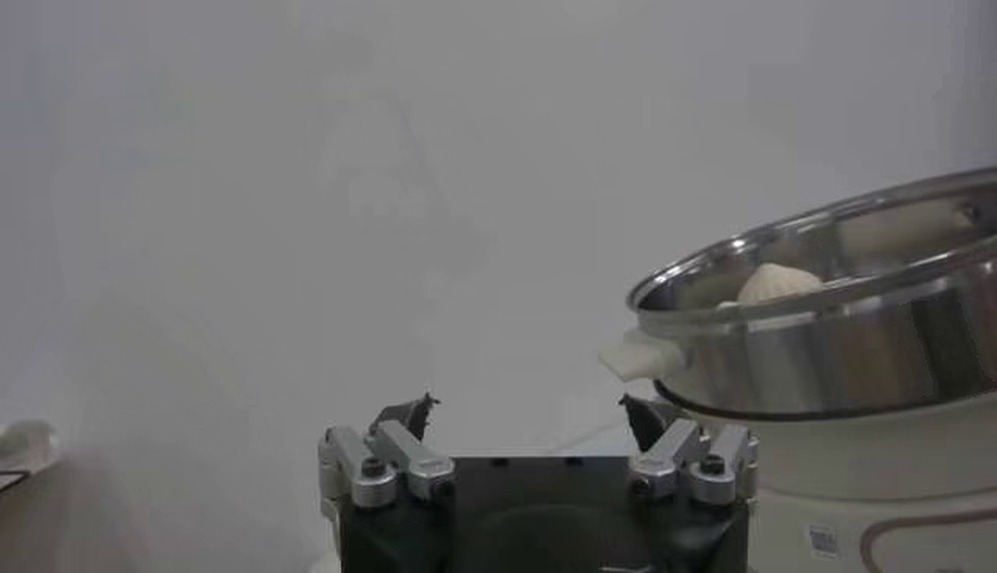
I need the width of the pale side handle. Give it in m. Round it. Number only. 0.06
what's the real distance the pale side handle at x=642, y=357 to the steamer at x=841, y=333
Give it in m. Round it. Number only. 0.11
